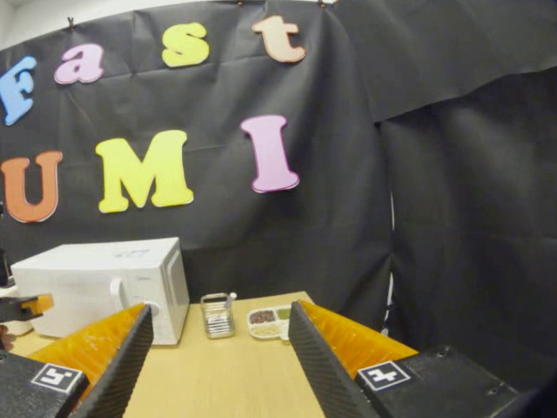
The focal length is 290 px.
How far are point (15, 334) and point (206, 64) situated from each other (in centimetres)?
123.1

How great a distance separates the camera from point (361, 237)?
1.007 meters

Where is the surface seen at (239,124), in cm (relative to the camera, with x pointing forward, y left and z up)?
(93.6, 12.6, 33.3)

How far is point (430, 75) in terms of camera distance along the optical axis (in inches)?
26.87

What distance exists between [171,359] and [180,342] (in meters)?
0.079

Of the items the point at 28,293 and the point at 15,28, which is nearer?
the point at 28,293

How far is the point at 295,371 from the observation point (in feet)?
1.548

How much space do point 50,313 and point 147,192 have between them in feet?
1.861

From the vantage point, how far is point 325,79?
97.0 centimetres

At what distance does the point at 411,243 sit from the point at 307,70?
80.3 cm

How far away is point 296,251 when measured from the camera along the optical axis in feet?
3.234

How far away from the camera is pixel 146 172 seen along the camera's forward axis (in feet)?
2.915

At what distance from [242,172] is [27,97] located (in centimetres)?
100.8

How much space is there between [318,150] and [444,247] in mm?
584

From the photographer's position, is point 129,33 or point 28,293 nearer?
point 28,293

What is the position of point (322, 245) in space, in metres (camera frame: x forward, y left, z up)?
(0.997, -0.162, -0.146)

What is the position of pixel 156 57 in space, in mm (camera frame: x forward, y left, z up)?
(856, 435, 672)

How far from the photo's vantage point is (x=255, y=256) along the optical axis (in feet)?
3.156

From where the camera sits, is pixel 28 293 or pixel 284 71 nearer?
pixel 28 293

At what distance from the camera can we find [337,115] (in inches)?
38.63

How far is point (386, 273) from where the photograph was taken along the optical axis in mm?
1034
